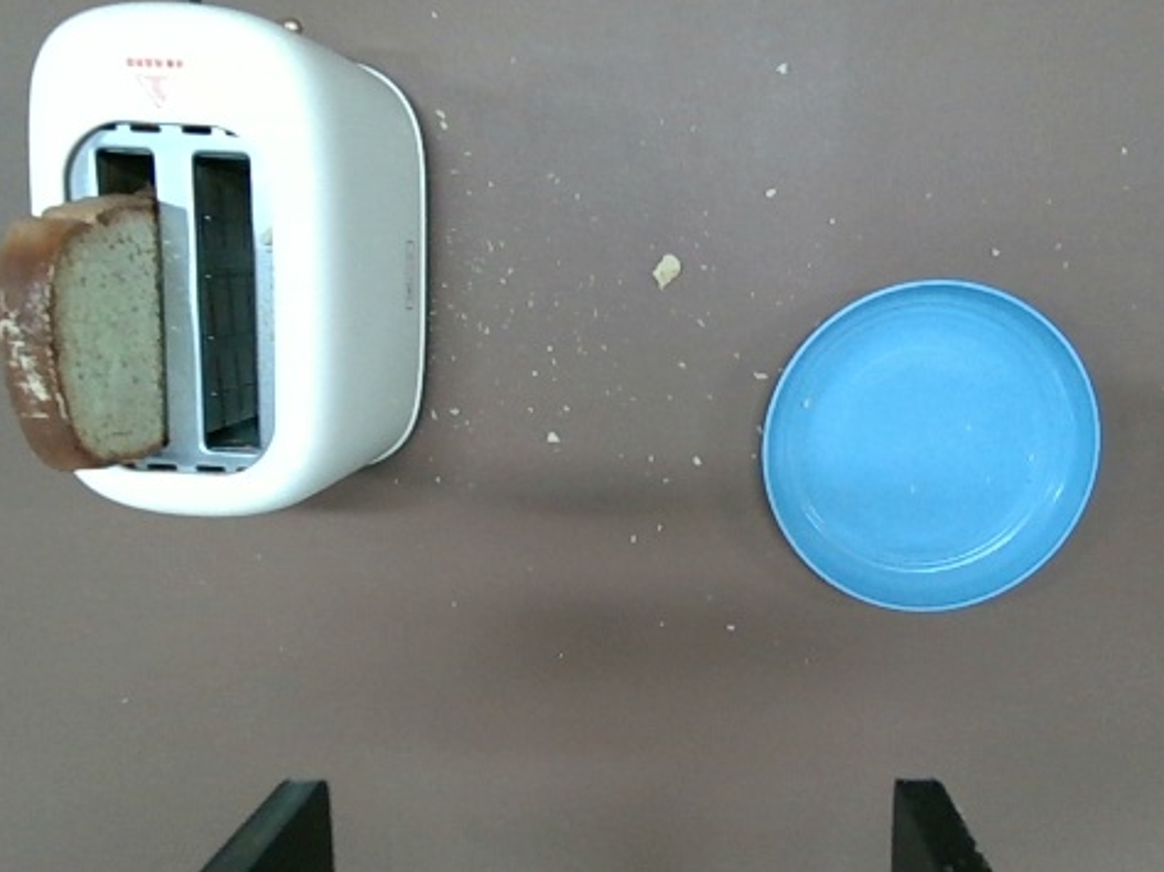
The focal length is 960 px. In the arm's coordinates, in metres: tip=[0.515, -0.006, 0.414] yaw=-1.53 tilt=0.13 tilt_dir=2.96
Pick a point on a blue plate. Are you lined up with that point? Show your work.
Blue plate: pixel (931, 418)
Spot straight below the gripper: (677, 396)
Offset right in the picture ≈ 0.153 m
Offset up in the picture ≈ -0.014 m
Picture right, in the arm's axes = (cos(yaw), sin(yaw)) = (cos(-1.53), sin(-1.53)) = (0.041, -0.999)
Picture up, in the arm's axes = (-sin(yaw), cos(yaw)) = (0.999, 0.041)
Move = offset right × picture right + offset up × picture up = 0.153 × (0.041, -0.999) + (-0.014) × (0.999, 0.041) = (-0.008, -0.153) m
New position = tip + move = (0.515, -0.006) + (-0.008, -0.153) = (0.507, -0.159) m
Length of the move = √((-0.008)² + (-0.153)²) = 0.153 m
Lined up (within 0.02 m)? 0.153 ≥ 0.02, so no
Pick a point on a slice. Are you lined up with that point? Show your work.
Slice: pixel (82, 332)
Spot straight below the gripper: (677, 396)
Offset right in the picture ≈ -0.218 m
Offset up in the picture ≈ 0.064 m
Picture right, in the arm's axes = (cos(yaw), sin(yaw)) = (cos(-1.53), sin(-1.53)) = (0.041, -0.999)
Picture up, in the arm's axes = (-sin(yaw), cos(yaw)) = (0.999, 0.041)
Move = offset right × picture right + offset up × picture up = -0.218 × (0.041, -0.999) + 0.064 × (0.999, 0.041) = (0.055, 0.220) m
New position = tip + move = (0.515, -0.006) + (0.055, 0.220) = (0.570, 0.214) m
Length of the move = √(0.055² + 0.220²) = 0.227 m
Lined up (within 0.02 m)? 0.227 ≥ 0.02, so no
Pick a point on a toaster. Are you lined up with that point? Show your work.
Toaster: pixel (278, 148)
Spot straight below the gripper: (677, 396)
Offset right in the picture ≈ -0.162 m
Offset up in the picture ≈ 0.135 m
Picture right, in the arm's axes = (cos(yaw), sin(yaw)) = (cos(-1.53), sin(-1.53)) = (0.041, -0.999)
Picture up, in the arm's axes = (-sin(yaw), cos(yaw)) = (0.999, 0.041)
Move = offset right × picture right + offset up × picture up = -0.162 × (0.041, -0.999) + 0.135 × (0.999, 0.041) = (0.128, 0.167) m
New position = tip + move = (0.515, -0.006) + (0.128, 0.167) = (0.643, 0.161) m
Length of the move = √(0.128² + 0.167²) = 0.210 m
Lined up (within 0.02 m)? 0.210 ≥ 0.02, so no
